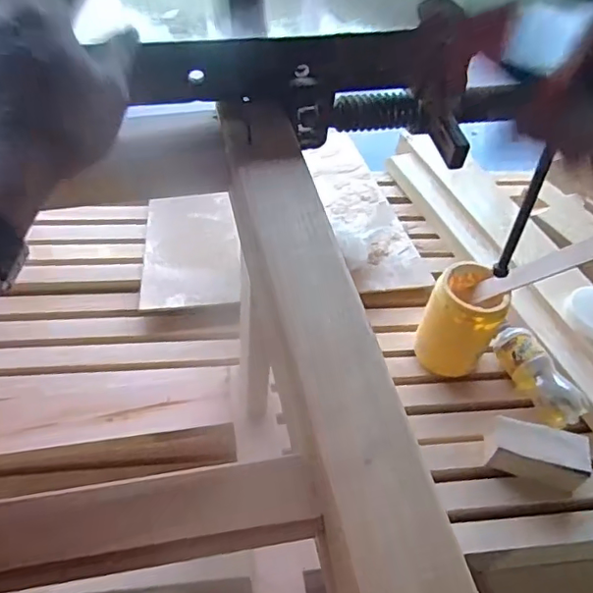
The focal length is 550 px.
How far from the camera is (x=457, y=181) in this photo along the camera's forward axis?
94.6 centimetres

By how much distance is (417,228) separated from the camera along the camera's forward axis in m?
0.947

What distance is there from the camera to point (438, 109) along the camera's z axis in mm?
427

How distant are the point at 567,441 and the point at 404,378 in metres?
0.218

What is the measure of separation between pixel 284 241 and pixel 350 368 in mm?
89

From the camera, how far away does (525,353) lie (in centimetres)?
74.3

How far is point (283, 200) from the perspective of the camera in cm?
33.1

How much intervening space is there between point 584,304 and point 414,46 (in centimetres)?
52.3

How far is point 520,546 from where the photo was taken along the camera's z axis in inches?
25.13

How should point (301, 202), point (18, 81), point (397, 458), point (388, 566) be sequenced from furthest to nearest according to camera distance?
point (301, 202) → point (18, 81) → point (397, 458) → point (388, 566)

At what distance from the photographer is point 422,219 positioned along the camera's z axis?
3.133 ft

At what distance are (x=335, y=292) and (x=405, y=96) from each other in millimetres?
216

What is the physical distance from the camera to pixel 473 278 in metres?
0.737

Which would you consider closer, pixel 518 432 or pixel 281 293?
pixel 281 293

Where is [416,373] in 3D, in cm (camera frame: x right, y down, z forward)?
(17.1, 11.0, 78.4)

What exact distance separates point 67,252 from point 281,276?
0.655 metres

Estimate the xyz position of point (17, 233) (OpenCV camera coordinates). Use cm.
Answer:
(-12.7, -2.9, 25.0)

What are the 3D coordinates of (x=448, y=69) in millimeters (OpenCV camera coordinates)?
(113, -170, 412)

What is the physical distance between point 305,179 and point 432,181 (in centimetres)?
67.4

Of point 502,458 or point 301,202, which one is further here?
point 502,458

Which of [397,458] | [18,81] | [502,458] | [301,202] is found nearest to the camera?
[397,458]

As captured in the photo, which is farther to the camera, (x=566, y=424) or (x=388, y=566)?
(x=566, y=424)

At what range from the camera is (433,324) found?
2.361ft
